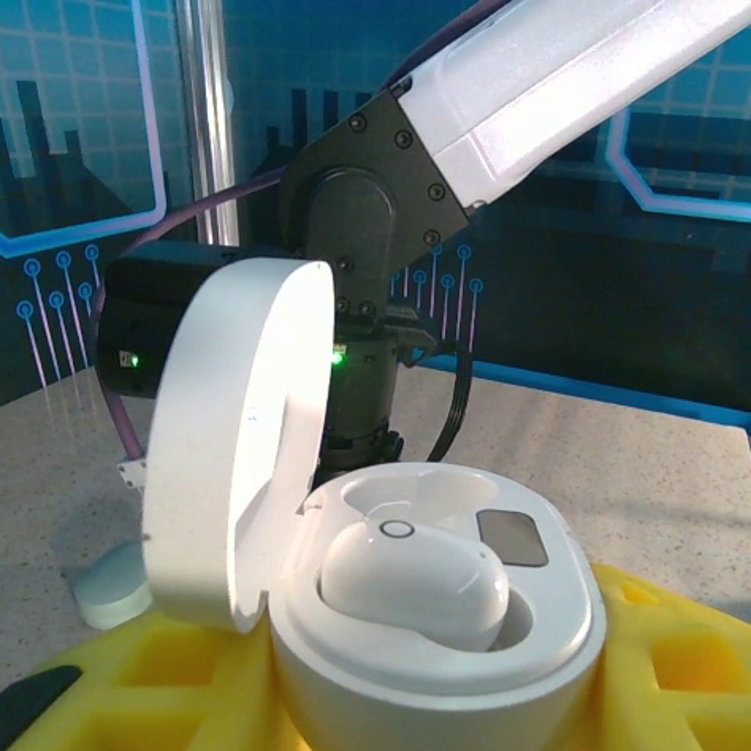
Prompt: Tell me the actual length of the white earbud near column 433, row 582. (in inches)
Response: 0.9 inches

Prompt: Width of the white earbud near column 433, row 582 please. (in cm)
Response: 1.3 centimetres

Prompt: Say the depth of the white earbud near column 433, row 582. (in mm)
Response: 69 millimetres

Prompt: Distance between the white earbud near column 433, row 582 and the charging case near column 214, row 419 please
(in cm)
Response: 3.0 centimetres

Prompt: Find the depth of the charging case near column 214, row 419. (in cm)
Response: 6.0 centimetres

